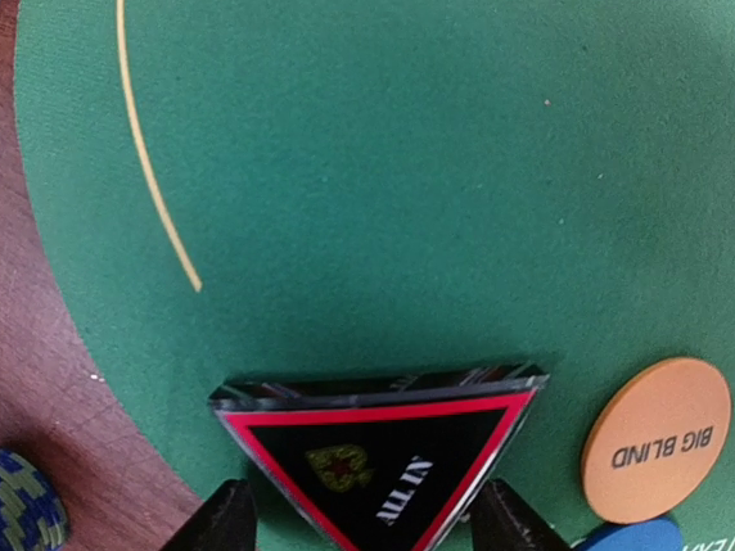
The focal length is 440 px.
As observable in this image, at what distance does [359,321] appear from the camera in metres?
0.088

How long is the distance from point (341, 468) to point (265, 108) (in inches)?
2.94

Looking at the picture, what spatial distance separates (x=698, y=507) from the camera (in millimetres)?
97

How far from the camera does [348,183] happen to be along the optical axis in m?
0.084

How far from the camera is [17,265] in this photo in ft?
0.293

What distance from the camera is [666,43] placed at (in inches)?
3.09

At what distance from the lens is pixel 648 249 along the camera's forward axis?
0.086 metres

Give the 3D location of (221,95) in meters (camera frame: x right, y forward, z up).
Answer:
(-0.030, 0.082, 0.037)

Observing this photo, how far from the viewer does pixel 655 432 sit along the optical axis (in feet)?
0.291

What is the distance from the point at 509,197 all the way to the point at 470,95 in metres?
0.022

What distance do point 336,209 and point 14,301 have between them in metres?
0.091

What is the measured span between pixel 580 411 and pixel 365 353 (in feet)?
0.174

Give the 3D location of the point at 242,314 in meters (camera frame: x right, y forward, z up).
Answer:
(-0.026, 0.088, -0.008)

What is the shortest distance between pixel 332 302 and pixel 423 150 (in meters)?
0.035

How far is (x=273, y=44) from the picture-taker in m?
0.080

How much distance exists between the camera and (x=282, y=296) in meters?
0.088

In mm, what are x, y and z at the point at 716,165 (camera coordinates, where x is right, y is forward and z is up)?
(87, 82, 27)

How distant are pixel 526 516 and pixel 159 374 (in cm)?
8.4
